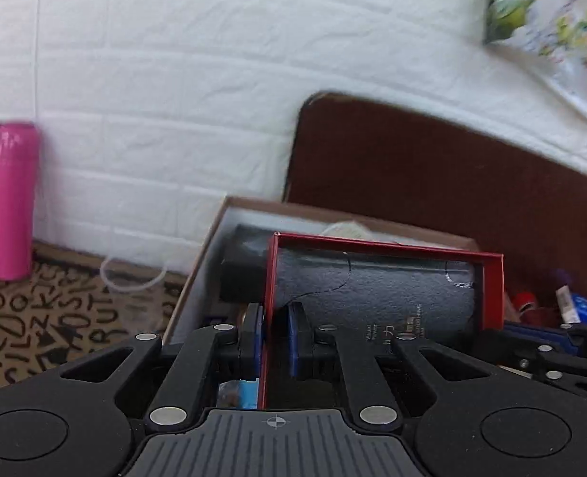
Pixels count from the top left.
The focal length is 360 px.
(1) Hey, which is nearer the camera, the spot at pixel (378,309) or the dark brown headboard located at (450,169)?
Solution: spot at pixel (378,309)
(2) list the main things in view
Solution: pink flask, black box with red edges, open cardboard box, dark brown panel, patterned cloth, white brick wall, gripper
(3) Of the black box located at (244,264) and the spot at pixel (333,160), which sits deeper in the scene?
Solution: spot at pixel (333,160)
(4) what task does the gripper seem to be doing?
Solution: moving a box into or out of a larger open box
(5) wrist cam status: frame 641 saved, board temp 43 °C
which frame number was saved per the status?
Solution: Frame 641 was saved.
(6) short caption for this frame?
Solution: Gripper holding a red-edged black box by an open carton
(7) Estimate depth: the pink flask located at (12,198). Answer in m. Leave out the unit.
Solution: 0.332
